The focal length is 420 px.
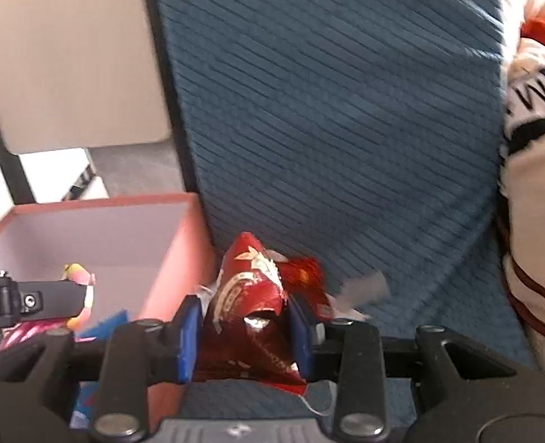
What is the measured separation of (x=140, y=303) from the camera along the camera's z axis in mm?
520

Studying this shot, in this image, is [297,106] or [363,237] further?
[363,237]

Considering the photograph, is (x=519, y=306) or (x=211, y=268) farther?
(x=211, y=268)

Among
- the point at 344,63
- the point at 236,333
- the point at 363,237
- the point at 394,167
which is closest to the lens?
the point at 236,333

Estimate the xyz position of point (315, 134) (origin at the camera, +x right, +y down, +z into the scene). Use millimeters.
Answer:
(46, -92, 434)

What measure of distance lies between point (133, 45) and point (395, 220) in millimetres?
362

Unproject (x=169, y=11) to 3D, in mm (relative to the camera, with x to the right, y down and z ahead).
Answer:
(-102, -214, 380)

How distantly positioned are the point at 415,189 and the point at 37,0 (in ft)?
1.692

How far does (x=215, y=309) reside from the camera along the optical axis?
136 mm

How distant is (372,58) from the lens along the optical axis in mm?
386

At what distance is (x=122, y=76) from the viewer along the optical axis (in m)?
0.450

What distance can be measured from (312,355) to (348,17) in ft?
1.192

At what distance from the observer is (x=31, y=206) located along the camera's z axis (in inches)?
21.27

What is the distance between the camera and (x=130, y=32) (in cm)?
41.7

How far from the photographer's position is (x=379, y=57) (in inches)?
15.14

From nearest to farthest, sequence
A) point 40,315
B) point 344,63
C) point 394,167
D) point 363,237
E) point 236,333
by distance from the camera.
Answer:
point 236,333 → point 40,315 → point 344,63 → point 394,167 → point 363,237

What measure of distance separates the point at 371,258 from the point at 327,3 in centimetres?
29.0

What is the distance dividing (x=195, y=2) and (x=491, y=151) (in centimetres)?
35.4

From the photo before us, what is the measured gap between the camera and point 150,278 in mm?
553

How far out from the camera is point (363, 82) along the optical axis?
1.322 feet

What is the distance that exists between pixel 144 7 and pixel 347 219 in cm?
33.2

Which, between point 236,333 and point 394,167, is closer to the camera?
point 236,333

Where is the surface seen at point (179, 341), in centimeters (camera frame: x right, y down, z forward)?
(-2.2, 2.9, 9.8)
